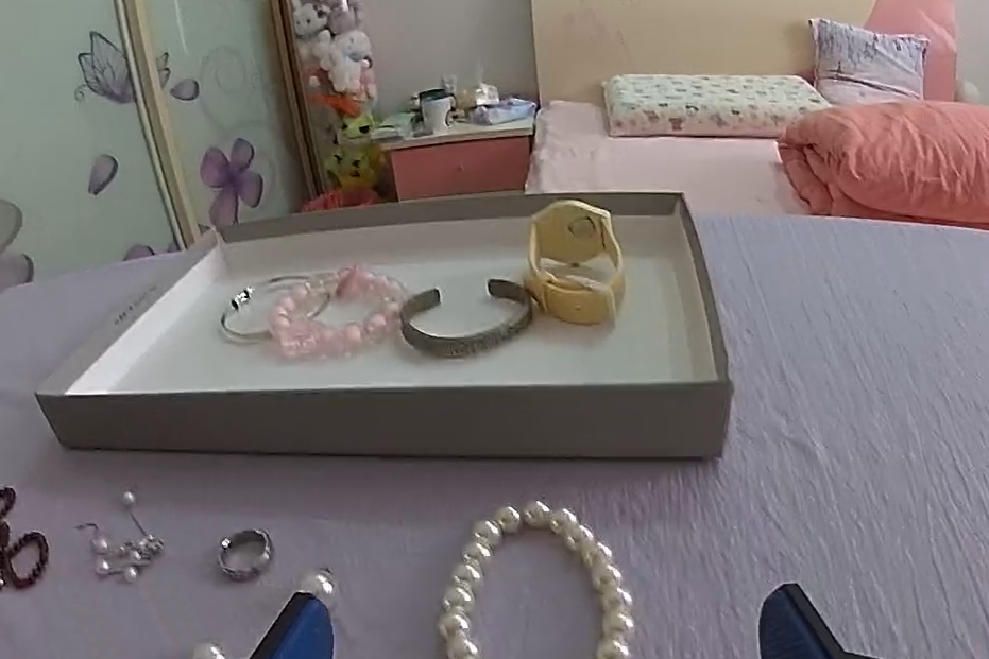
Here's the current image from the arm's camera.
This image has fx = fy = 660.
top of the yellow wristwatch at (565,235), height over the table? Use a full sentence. Measured up from the table, the highest point of the yellow wristwatch at (565,235) is at 3.8 cm.
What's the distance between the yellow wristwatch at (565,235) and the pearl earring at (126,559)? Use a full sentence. From the yellow wristwatch at (565,235) to the pearl earring at (126,559) it is 27.4 cm.
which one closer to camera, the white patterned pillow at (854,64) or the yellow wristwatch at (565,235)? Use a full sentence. Looking at the white patterned pillow at (854,64) and the yellow wristwatch at (565,235), the camera sits closer to the yellow wristwatch.
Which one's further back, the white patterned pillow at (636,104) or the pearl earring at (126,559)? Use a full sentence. Between the white patterned pillow at (636,104) and the pearl earring at (126,559), the one lying at greater depth is the white patterned pillow.
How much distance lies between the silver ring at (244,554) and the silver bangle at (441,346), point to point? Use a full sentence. The estimated distance from the silver bangle at (441,346) to the silver ring at (244,554) is 13.3 cm.
